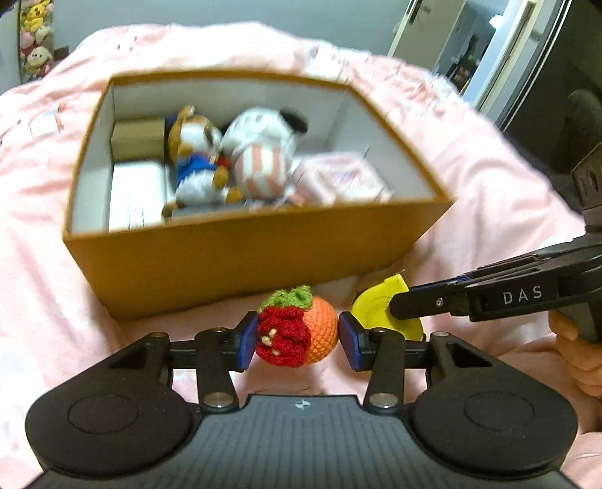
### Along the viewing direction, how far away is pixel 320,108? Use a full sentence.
The estimated depth of pixel 320,108 from the camera is 13.6 inches.

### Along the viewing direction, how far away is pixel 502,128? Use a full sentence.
The estimated depth of pixel 502,128 from the camera is 64.0 inches.

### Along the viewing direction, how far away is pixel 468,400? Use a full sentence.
The estimated depth of pixel 468,400 from the camera is 2.1 inches.

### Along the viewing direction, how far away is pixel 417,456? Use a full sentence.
The estimated depth of pixel 417,456 from the camera is 1.6 inches.

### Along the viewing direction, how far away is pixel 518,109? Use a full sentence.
The estimated depth of pixel 518,109 from the camera is 56.5 inches.

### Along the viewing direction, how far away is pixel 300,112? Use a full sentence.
The estimated depth of pixel 300,112 from the camera is 13.4 inches.

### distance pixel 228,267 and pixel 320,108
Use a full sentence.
Measured in 3D, the distance from pixel 228,267 to pixel 320,108 is 10.6 inches.

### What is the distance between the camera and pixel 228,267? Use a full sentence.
Pixel 228,267 is at a depth of 7.2 inches.

